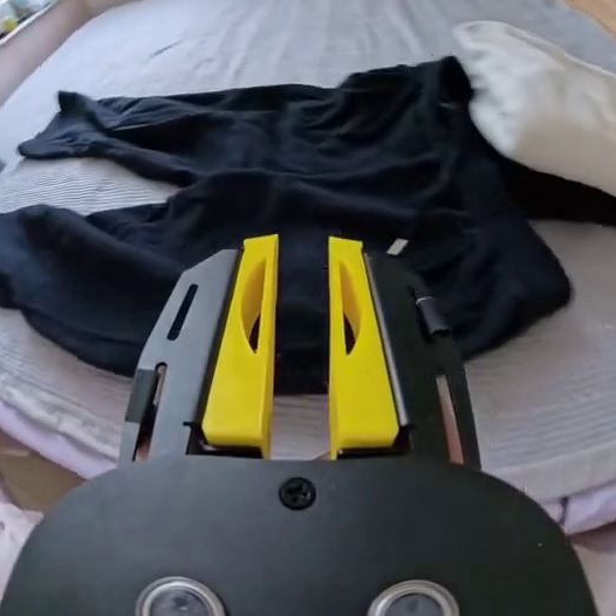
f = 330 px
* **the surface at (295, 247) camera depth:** 37.4 centimetres.
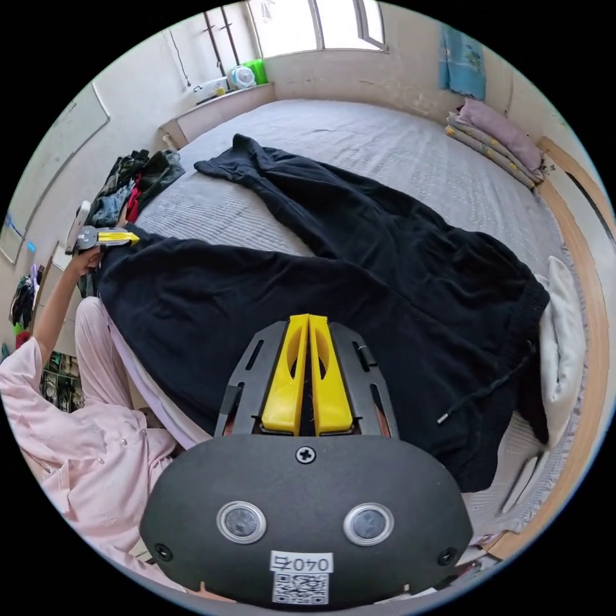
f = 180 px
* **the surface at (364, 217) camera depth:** 29.5 centimetres.
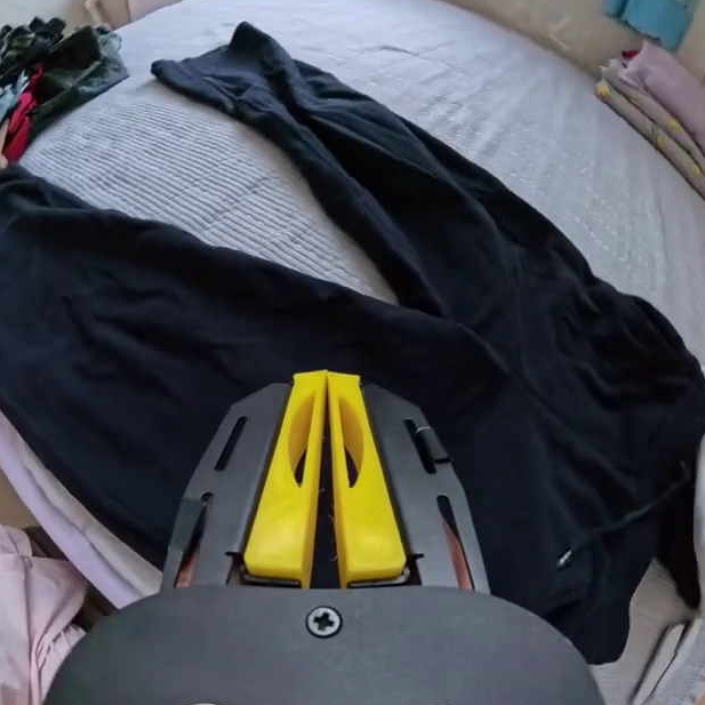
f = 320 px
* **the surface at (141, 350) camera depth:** 26.9 centimetres.
